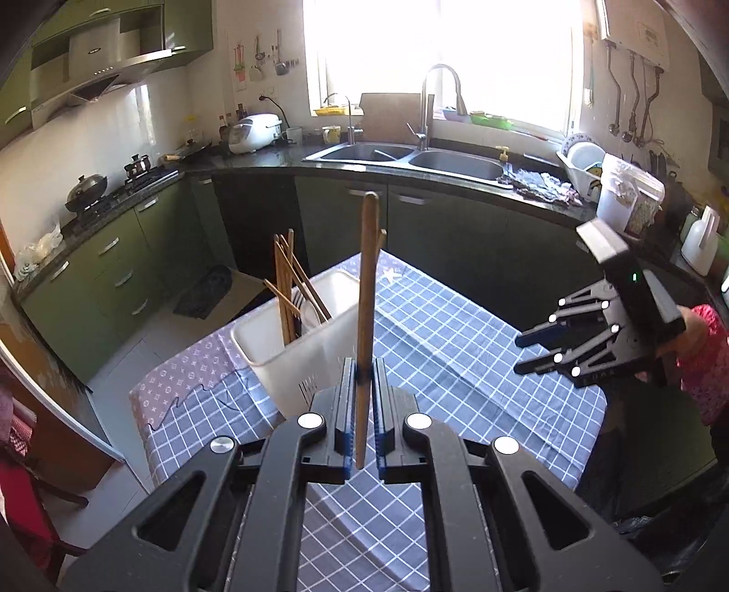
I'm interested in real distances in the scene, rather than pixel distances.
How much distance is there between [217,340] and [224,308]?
125.8 centimetres

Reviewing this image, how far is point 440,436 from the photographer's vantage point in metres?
0.073

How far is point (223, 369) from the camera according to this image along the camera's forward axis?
403mm

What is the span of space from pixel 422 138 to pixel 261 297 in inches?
48.53

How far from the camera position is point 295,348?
0.242 meters

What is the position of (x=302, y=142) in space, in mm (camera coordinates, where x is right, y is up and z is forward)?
(-334, 873, 1377)

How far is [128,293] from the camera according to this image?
120.4cm

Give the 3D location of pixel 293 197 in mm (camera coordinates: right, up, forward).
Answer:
(-285, 420, 1096)

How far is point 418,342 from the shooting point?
42.8 centimetres

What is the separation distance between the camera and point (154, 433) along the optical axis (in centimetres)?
30.5

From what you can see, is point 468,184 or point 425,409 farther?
point 468,184

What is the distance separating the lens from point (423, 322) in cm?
46.5

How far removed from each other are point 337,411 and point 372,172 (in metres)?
0.893

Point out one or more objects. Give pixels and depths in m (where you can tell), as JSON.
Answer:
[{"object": "long wooden chopstick", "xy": [367, 273]}, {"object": "double sink", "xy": [410, 157], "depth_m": 0.997}, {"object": "white utensil holder", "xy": [291, 359], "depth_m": 0.249}]

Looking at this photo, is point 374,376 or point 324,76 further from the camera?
point 324,76

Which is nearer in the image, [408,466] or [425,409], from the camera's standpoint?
[408,466]

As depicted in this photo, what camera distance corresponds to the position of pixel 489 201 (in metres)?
0.732
